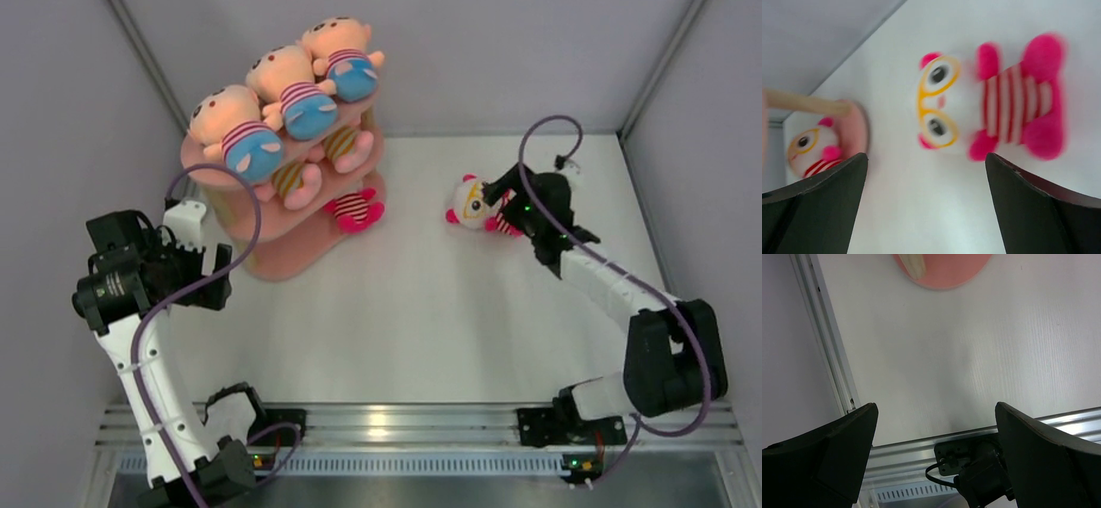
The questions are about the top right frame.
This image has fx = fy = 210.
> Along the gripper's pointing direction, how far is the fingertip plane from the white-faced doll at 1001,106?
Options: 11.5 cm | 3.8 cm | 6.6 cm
6.6 cm
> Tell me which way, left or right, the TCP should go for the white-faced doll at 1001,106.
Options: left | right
right
